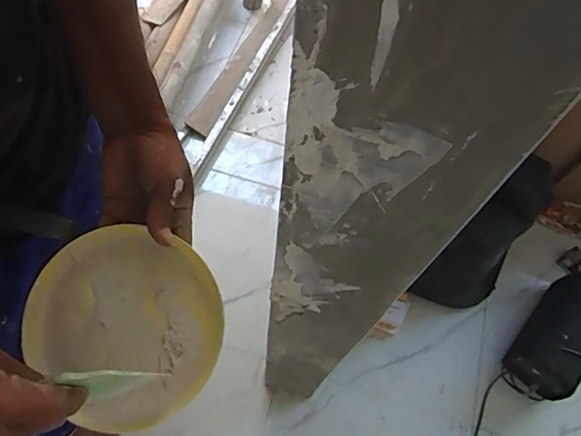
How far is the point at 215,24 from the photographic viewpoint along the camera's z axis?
5.649 feet

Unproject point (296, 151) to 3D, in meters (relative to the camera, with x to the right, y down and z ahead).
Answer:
(0.003, -0.039, 0.266)

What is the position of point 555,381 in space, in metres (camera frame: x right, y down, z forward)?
(0.652, 0.402, 1.144)

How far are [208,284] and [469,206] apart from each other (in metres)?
0.246

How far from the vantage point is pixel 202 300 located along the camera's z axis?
429mm

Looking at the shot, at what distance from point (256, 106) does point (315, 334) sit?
1.086 meters

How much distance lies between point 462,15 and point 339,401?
1.139 meters

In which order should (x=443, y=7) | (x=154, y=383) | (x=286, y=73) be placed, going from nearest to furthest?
(x=443, y=7)
(x=154, y=383)
(x=286, y=73)

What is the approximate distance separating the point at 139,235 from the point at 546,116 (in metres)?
0.359

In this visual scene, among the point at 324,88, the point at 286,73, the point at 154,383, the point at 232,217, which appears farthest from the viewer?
the point at 286,73

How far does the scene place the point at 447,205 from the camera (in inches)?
11.04

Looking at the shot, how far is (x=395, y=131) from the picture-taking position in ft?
0.768

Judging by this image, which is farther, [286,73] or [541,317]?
[286,73]

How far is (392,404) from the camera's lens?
1.175m

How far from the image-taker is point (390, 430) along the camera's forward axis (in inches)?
45.14

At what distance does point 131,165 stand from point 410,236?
10.08 inches

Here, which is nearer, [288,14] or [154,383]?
[154,383]

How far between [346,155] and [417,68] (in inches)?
2.91

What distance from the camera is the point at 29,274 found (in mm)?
497

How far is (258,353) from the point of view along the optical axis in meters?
1.171

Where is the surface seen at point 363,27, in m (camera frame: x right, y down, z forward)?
(0.029, -0.076, 0.184)

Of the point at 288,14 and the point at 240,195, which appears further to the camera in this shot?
the point at 288,14

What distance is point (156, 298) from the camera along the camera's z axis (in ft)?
1.419
